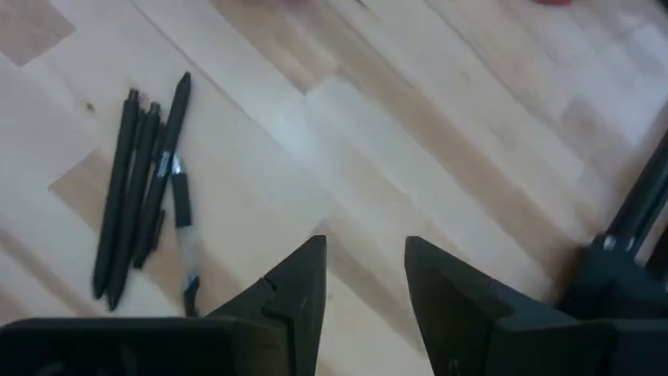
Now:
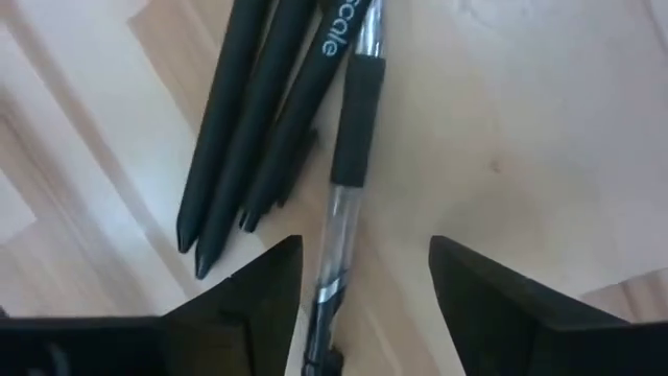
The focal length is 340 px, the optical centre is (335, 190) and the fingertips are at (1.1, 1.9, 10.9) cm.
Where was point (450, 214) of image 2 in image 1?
[223, 210]
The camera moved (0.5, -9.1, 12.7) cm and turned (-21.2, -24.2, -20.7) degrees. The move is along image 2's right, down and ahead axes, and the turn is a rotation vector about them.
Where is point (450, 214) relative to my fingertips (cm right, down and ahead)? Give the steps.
Match in image 1: (223, 210)
Lens distortion: small
Corrected for the turn = (223, 210) rotated by (21.2, 24.2, 20.7) degrees = (391, 67)
Shift in y = 67 - 214 = -147 px
Pixels from centre = 67 - 190 = -123 px
Depth = (focal length * move down - pixels from centre * move ahead) / shift = (340 * (-9.1) - (-123) * 12.7) / (-147) = (-3094 - (-1562.1)) / (-147) = -1531.9 / (-147) = 10.4 cm
Right of the camera = (x - centre x) * depth / focal length = (450 - 335) * 10.4 / 340 = 3.5 cm
Down from the camera = (y - centre y) * depth / focal length = (214 - 190) * 10.4 / 340 = 0.7 cm
From the fingertips = (right, down, depth) - fingertips = (3.5, 0.7, 10.4) - (1.1, 1.9, 10.9) = (2.4, -1.2, -0.5) cm
Would closing now pinch that exact spot? maybe
